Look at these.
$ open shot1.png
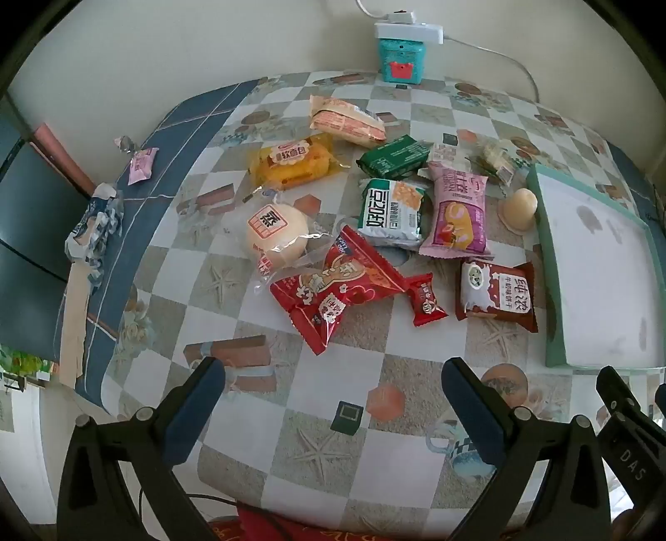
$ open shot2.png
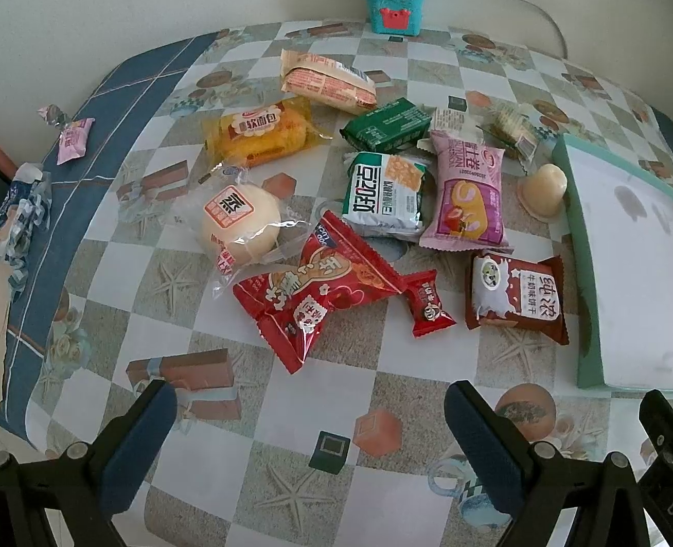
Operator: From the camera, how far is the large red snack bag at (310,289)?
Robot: Approximately 6.9 in.
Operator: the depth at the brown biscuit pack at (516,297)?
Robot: The depth is 7.2 in.
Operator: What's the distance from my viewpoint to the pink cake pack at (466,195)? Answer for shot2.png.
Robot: It's about 8.0 in away.
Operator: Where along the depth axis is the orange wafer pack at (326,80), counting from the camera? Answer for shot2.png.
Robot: The orange wafer pack at (326,80) sits about 9.9 in away.
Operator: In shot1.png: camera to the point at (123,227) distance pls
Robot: Roughly 12.6 in from the viewpoint.
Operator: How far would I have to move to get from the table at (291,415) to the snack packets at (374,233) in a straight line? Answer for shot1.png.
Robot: I'd say 6.7 in.
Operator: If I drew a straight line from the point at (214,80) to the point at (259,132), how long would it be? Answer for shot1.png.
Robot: Around 14.2 in, point to point.
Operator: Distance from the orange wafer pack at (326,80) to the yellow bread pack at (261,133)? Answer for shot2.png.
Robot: approx 3.2 in
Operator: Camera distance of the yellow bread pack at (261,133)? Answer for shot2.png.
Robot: Estimated at 9.6 in.
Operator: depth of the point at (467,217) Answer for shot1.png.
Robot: 7.6 in.
